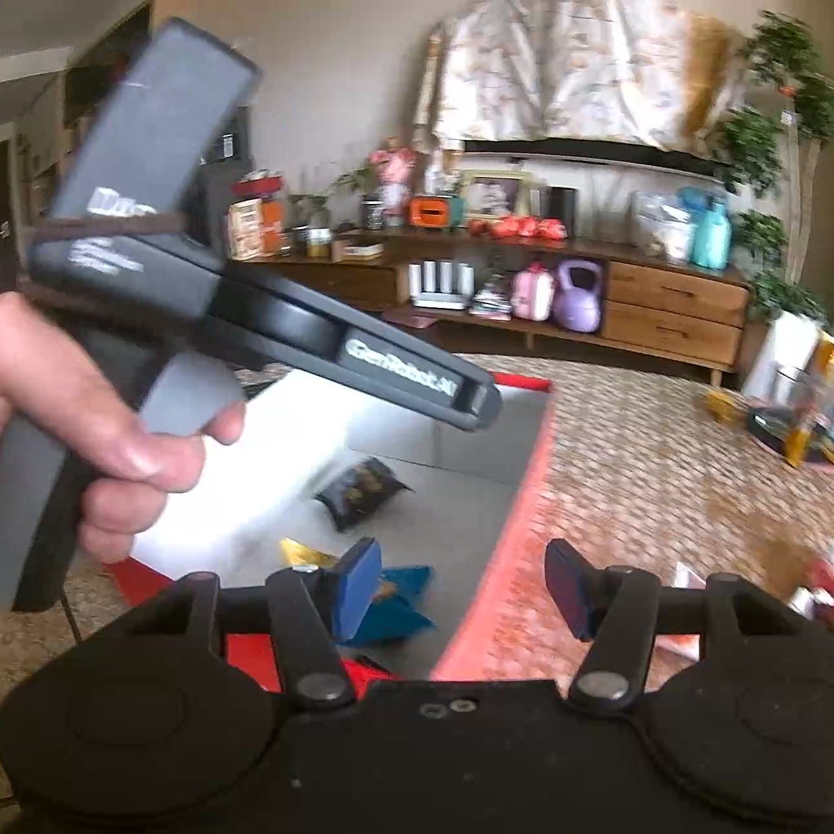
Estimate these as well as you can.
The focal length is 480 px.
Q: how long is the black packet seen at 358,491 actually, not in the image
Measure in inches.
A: 2.5
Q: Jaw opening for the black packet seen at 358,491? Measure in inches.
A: 1.8
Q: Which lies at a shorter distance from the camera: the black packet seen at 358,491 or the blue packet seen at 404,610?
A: blue packet
